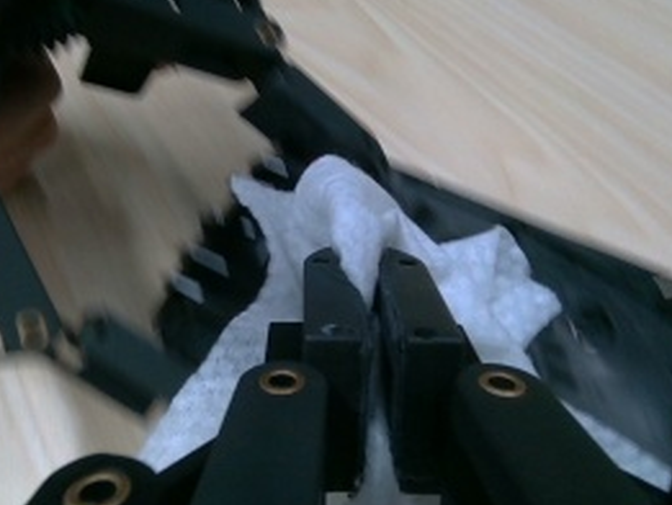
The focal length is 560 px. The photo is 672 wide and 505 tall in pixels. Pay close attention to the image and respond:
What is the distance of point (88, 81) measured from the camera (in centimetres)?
14.6

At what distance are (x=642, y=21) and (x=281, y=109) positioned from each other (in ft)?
0.57

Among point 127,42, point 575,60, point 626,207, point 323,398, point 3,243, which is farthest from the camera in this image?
point 575,60

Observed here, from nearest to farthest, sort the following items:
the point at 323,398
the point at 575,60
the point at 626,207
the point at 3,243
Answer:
the point at 323,398 < the point at 3,243 < the point at 626,207 < the point at 575,60

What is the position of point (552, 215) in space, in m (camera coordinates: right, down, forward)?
(0.066, -0.011, 0.176)

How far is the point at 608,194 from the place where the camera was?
18.0 cm

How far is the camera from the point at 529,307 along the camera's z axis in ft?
0.33

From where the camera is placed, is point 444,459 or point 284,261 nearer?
point 444,459

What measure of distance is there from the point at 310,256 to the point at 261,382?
0.104ft

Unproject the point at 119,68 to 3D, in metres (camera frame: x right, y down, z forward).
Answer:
(-0.056, -0.048, 0.142)

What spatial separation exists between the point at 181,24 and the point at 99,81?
0.128ft

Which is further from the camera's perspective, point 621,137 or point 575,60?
point 575,60

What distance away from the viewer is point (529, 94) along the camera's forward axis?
0.684ft

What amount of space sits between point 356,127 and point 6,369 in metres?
0.12

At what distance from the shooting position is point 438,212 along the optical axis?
116 mm

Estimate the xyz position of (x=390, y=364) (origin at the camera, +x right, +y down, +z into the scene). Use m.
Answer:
(0.008, 0.016, 0.081)

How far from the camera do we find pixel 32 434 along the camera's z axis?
0.14 m

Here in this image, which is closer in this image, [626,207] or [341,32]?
[626,207]

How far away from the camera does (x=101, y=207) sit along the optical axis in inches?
7.25

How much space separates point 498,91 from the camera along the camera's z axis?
21.0cm

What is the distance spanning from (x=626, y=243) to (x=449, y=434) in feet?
0.40

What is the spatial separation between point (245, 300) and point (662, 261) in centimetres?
12.6

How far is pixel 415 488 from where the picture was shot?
0.08m
